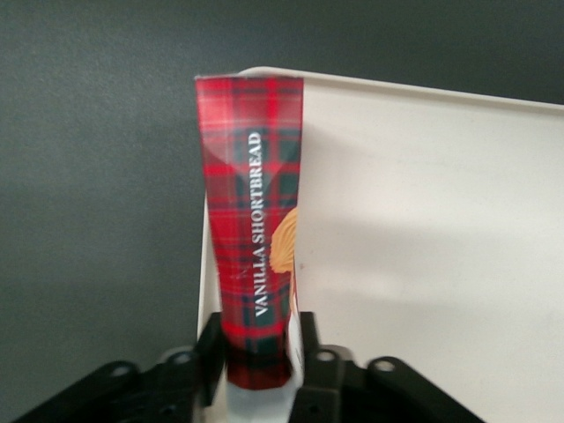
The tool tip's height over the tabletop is 0.072 m.
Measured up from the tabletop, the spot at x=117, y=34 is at 0.000 m.
